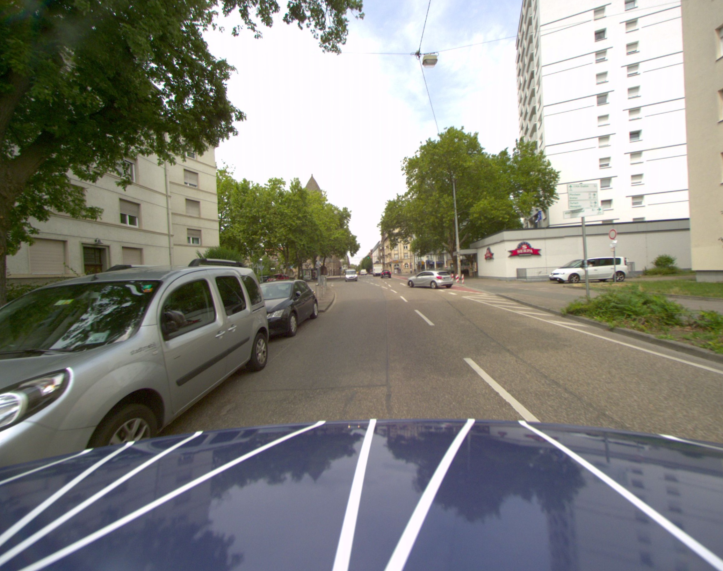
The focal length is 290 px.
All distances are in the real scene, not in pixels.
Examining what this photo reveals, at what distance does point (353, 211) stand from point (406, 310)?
205ft

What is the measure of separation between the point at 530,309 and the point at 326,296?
11830mm

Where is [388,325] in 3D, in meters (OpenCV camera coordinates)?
(0.92, 1.27, 9.31)

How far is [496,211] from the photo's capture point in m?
30.5

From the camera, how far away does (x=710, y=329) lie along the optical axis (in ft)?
18.3

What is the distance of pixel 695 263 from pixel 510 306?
32.8 feet

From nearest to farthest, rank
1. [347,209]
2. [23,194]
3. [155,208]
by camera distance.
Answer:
[23,194]
[155,208]
[347,209]

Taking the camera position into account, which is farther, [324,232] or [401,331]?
[324,232]

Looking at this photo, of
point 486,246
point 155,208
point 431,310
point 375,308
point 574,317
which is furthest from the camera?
point 486,246

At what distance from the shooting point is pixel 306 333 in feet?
27.7

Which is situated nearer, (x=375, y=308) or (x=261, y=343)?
(x=261, y=343)

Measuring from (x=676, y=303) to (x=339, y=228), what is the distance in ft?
210

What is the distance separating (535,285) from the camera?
2223cm

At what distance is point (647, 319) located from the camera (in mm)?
6529

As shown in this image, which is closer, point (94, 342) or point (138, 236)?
point (94, 342)

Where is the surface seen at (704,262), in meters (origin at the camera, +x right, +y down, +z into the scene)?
(16.44, -1.11, 13.08)

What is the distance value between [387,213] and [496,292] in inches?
1164

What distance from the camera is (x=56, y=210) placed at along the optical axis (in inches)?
282

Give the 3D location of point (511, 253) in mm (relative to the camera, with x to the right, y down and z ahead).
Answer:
(12978, -2712, 24218)

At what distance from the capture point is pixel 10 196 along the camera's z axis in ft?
19.2

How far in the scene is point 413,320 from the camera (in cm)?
999

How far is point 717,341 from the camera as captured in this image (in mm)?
4831

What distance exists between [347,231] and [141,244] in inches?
2096
